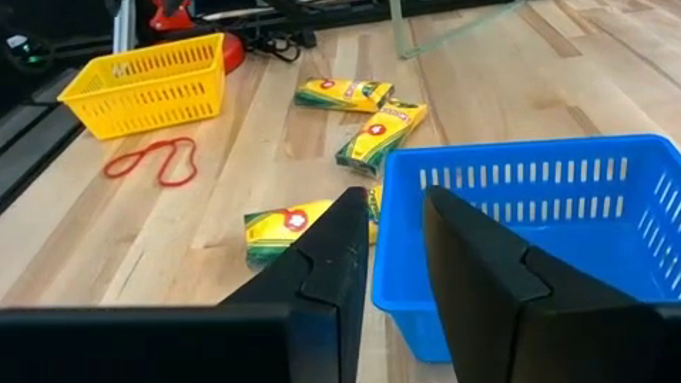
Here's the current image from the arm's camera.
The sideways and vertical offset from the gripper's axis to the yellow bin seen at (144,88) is 22.0cm left and 6.2cm down.
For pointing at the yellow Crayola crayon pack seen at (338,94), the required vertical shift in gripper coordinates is down.
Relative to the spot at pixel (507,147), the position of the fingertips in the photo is lower.
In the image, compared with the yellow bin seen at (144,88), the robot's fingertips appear lower.
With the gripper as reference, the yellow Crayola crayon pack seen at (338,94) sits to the left.
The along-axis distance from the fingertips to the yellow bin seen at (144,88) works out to 33.4cm.
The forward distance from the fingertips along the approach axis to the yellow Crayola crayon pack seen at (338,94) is 33.7cm.
